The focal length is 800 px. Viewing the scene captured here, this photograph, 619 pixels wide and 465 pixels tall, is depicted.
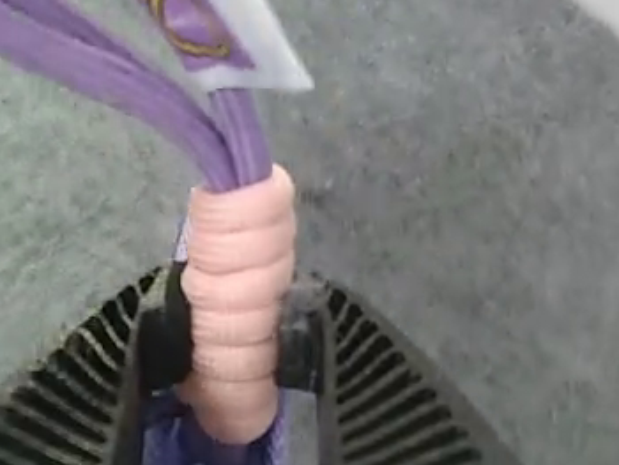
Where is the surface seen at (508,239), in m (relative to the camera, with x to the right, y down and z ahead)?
(0.086, 0.003, 0.358)

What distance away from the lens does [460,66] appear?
1.259ft

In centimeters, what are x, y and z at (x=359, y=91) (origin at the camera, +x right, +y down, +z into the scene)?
(2.4, -6.6, 37.4)

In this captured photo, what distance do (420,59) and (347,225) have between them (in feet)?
0.31

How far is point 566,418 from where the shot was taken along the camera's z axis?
0.34m

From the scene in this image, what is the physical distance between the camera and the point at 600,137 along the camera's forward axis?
1.242ft

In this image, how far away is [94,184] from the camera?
330 millimetres

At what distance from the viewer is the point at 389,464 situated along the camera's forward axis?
0.316 feet

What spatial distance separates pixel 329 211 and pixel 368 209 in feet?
0.06

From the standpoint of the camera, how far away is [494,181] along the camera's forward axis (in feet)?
1.20

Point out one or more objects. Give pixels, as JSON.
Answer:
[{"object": "purple strap", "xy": [45, 0]}]

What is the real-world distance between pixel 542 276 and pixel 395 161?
79 mm

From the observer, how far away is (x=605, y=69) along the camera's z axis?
391 millimetres

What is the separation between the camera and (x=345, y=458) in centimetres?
9.5

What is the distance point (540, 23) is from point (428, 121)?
82 millimetres
